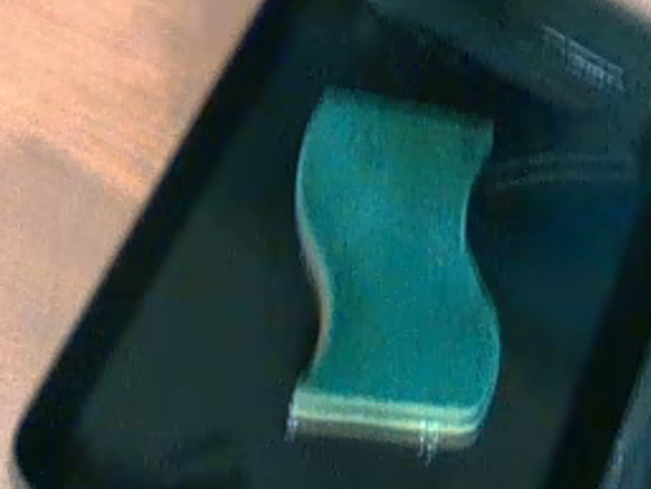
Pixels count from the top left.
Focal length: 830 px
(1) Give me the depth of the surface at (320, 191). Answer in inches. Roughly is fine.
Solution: 12 in
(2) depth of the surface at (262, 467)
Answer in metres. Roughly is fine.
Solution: 0.30 m
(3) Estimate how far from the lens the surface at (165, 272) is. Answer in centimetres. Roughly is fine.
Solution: 32 cm
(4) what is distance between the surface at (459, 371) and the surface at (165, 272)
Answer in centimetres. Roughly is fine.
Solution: 11 cm
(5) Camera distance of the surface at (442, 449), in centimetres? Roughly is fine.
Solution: 31 cm
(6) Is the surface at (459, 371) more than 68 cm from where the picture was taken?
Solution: No
